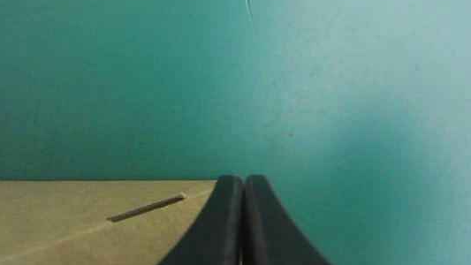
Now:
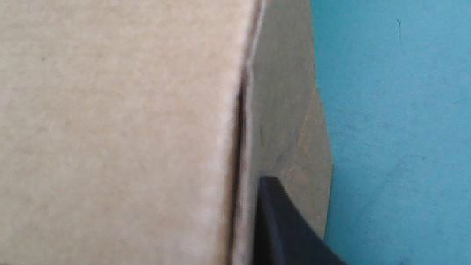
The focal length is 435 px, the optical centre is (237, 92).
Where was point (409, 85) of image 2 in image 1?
[259, 89]
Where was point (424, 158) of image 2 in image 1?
[282, 155]
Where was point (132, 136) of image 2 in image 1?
out of view
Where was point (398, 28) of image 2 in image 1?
[241, 34]
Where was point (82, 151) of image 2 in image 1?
out of view
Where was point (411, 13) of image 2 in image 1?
[248, 16]
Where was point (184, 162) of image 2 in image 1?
out of view
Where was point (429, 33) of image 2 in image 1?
[267, 34]
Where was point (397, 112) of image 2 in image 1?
[253, 117]
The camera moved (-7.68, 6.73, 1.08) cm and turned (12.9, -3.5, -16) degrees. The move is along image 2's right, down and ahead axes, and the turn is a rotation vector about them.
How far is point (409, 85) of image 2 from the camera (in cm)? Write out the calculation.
Match in image 1: (259, 89)
Lens distortion: small
Without the rotation = (259, 89) rotated by (-12.9, 3.5, 16) degrees = (272, 198)
Disparity in x = 272 - 409 = -137 px
Pixels from centre = 272 - 237 = 35 px
Depth = (focal length * move right - pixels from centre * move ahead) / disparity = (435 * (-7.68) - 35 * 1.08) / (-137) = (-3340.8 - 37.8) / (-137) = -3378.6 / (-137) = 24.7 cm
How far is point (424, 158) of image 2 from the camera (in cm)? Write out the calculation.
Match in image 1: (282, 155)
Lens distortion: small
Without the rotation = (282, 155) rotated by (-12.9, 3.5, 16) degrees = (278, 275)
Disparity in x = 278 - 424 = -146 px
Pixels from centre = 278 - 237 = 41 px
Depth = (focal length * move right - pixels from centre * move ahead) / disparity = (435 * (-7.68) - 41 * 1.08) / (-146) = (-3340.8 - 44.28) / (-146) = -3385.08 / (-146) = 23.2 cm
